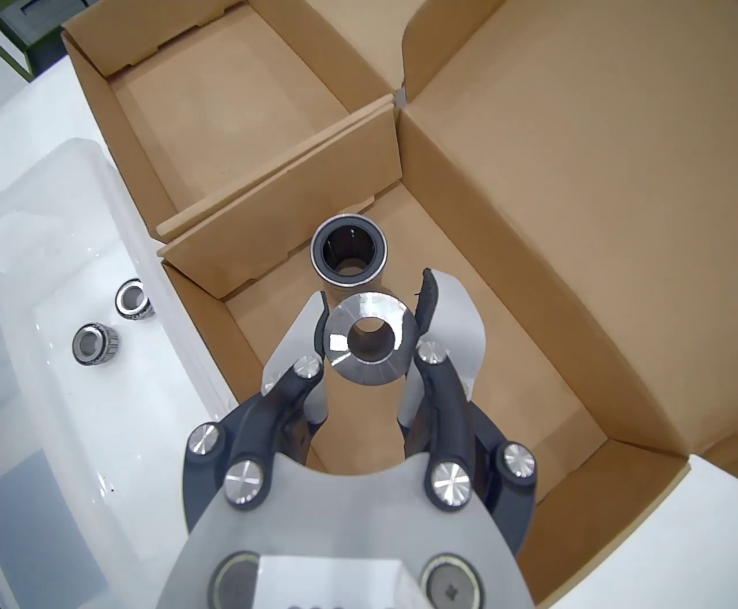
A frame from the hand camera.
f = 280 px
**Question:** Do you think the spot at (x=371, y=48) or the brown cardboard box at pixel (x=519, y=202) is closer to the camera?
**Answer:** That's the brown cardboard box at pixel (x=519, y=202).

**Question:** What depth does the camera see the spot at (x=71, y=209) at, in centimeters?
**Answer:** Somewhere near 21.4 cm.

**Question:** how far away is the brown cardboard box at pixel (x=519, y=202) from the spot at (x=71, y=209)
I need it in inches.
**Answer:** Approximately 13.6 in.

